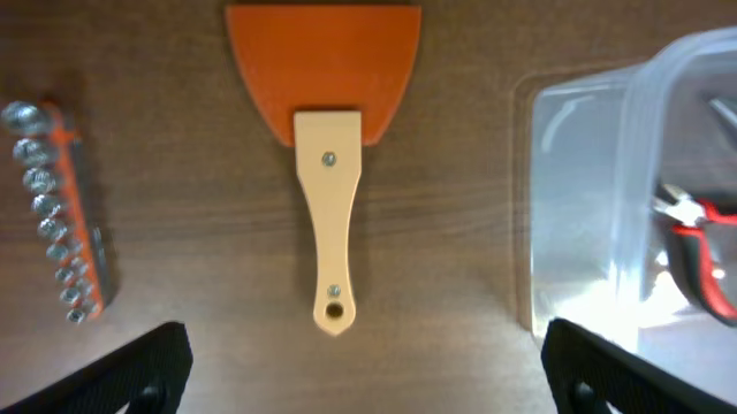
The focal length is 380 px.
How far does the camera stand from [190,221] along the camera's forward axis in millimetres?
215

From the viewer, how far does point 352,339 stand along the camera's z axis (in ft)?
0.785

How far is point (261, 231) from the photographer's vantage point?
0.219 meters

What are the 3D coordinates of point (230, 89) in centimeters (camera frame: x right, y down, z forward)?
(-7.4, -6.4, 19.9)

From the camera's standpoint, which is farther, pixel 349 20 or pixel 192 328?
pixel 192 328

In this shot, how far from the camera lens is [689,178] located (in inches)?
8.84

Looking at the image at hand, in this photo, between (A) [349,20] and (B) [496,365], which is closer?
(A) [349,20]

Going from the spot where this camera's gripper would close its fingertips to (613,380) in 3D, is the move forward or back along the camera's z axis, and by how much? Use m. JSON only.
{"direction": "back", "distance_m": 0.026}

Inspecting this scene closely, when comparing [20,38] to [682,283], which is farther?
[682,283]

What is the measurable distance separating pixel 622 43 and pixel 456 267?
156 mm

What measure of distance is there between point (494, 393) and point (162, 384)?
0.770 feet

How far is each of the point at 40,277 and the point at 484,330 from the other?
273 mm

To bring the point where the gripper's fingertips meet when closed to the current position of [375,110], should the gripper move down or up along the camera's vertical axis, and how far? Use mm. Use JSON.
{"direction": "up", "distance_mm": 84}

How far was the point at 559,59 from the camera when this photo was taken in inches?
8.05

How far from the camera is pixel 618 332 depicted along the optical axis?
249 mm

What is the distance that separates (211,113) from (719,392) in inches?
15.26

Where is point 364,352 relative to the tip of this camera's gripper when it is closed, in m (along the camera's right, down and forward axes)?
(-0.002, 0.060, 0.147)

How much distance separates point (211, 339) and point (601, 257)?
251 mm

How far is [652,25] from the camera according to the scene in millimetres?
203

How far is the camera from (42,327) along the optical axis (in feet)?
0.741

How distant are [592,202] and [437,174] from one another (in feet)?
0.322

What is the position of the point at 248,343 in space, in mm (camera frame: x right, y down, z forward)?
(-77, 86, 236)

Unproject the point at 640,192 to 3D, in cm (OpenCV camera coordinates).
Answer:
(16.5, -0.9, 22.5)

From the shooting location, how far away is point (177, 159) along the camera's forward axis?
0.206 m

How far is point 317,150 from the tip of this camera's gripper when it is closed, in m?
0.119
